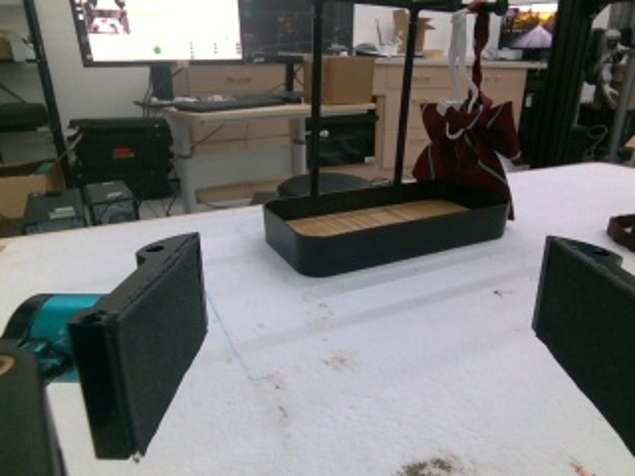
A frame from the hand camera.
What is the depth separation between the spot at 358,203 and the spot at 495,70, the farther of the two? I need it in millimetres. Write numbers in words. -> Two thousand seven hundred thirty-three millimetres
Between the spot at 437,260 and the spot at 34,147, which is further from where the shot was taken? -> The spot at 34,147
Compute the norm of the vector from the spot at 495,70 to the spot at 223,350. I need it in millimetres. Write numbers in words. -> Three thousand four hundred sixty-nine millimetres
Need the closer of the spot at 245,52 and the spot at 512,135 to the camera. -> The spot at 512,135
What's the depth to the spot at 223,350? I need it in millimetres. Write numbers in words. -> Two hundred twenty-four millimetres
